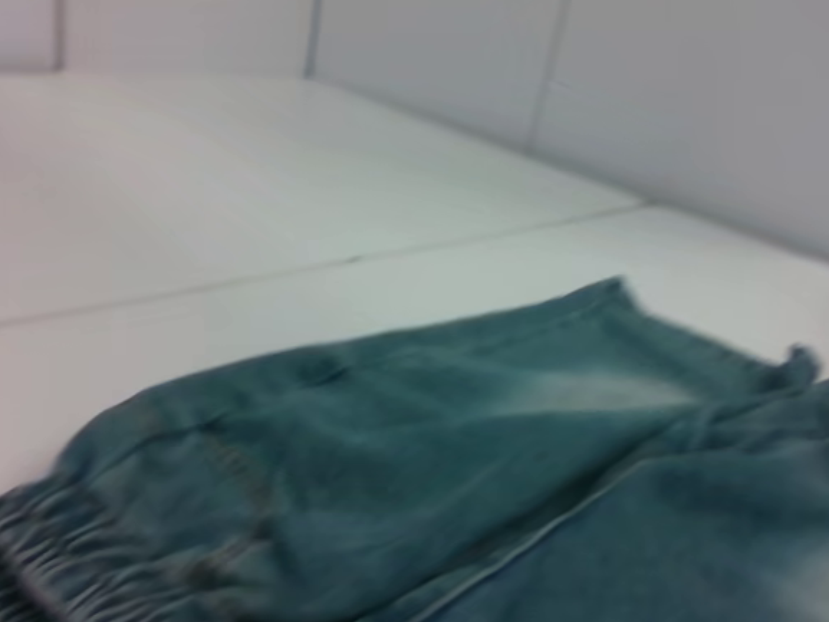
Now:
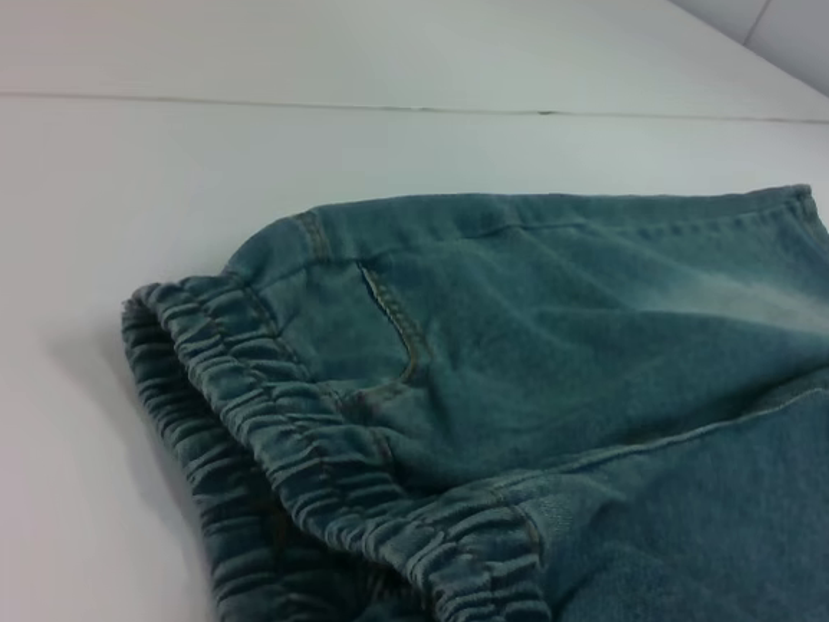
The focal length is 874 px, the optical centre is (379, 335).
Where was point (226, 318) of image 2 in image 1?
[57, 518]
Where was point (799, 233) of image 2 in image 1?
[622, 320]
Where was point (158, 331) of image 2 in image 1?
out of view
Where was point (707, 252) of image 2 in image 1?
[539, 354]
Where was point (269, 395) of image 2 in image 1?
[110, 586]
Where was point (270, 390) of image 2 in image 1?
[110, 579]
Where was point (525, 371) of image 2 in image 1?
[372, 502]
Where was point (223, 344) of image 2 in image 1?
[57, 544]
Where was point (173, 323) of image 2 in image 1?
[2, 536]
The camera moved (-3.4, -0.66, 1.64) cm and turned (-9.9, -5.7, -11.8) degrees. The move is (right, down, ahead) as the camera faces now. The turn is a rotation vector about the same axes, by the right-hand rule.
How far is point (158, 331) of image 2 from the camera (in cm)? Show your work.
Match in image 1: out of view, so can't triangulate
Depth by eye ≈ 32.5 cm
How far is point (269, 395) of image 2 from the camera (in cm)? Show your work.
Match in image 1: (110, 586)
Lens distortion: small
With the camera's turn undone = (110, 586) rotated by (9.9, 5.7, 11.8) degrees = (181, 378)
Shift in x = 181 - 269 = -88 px
Pixels from centre = 181 - 379 = -198 px
Depth = (focal length × move right - pixels from centre × move ahead) / shift = (874 × (-3.4) - (-198) × 1.64) / (-88) = (-2971.6 - (-324.72)) / (-88) = -2646.88 / (-88) = 30.1 cm
